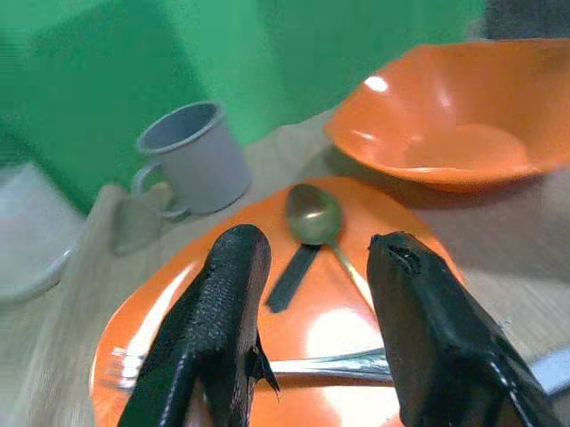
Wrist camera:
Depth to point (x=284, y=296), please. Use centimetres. 23.5 centimeters
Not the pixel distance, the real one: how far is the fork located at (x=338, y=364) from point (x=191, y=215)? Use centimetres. 21.4 centimeters
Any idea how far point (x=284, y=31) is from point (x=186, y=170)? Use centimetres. 17.6 centimeters
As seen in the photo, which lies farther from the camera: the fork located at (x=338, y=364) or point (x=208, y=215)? point (x=208, y=215)
